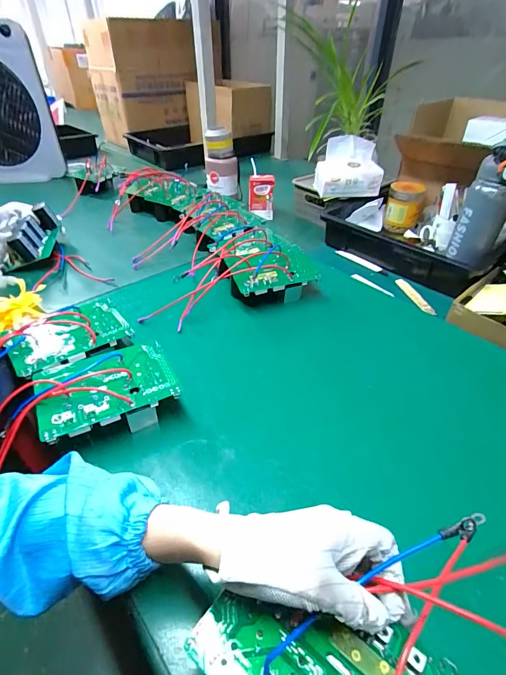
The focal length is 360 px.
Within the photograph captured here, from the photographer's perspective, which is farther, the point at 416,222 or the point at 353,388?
the point at 416,222

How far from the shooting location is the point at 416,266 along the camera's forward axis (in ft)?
2.512

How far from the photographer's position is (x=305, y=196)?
3.281 feet

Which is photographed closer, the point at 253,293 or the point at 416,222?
the point at 253,293

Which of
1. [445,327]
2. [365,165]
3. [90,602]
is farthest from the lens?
[90,602]

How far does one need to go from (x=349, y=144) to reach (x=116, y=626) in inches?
57.03

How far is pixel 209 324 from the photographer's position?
2.185 feet

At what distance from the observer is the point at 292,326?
668 mm

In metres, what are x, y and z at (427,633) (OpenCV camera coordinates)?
(0.146, 0.247, 0.300)

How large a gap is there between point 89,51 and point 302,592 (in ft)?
9.044

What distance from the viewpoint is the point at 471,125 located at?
869 millimetres

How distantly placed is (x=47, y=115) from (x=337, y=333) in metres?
1.492

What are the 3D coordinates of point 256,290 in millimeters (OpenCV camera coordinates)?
(6, -83, 635)

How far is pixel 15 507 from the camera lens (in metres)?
0.278

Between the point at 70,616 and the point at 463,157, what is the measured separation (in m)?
1.670

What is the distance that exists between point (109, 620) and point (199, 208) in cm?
120.9

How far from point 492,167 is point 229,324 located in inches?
20.37

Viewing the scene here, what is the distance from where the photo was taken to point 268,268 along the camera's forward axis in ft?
2.126

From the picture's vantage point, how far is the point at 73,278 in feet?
2.507

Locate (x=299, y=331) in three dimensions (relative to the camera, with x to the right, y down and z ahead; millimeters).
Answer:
(85, -12, 665)

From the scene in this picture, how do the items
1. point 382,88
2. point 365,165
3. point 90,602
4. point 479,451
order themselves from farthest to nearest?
point 90,602 → point 382,88 → point 365,165 → point 479,451

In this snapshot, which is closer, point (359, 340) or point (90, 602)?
point (359, 340)

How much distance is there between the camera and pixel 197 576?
336 mm
